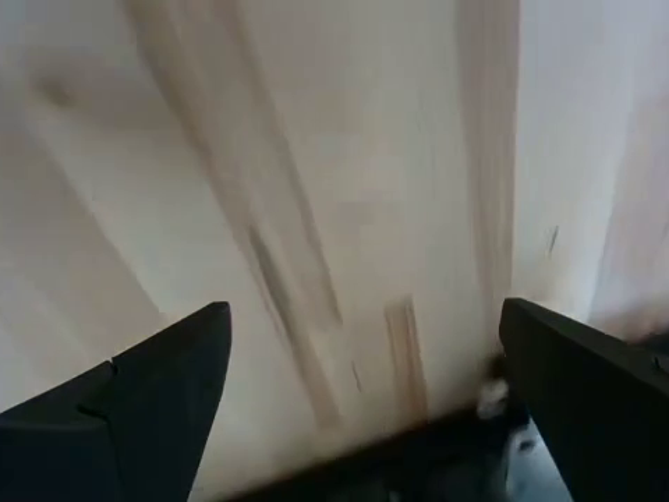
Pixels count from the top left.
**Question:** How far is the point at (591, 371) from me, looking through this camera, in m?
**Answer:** 0.076

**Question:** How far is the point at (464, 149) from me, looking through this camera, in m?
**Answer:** 0.149

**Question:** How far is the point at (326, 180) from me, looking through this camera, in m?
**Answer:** 0.142

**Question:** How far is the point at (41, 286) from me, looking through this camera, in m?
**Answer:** 0.138

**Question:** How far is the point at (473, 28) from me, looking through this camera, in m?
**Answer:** 0.126

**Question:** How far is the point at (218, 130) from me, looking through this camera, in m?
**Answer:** 0.124

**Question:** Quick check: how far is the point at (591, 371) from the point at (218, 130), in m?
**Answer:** 0.104

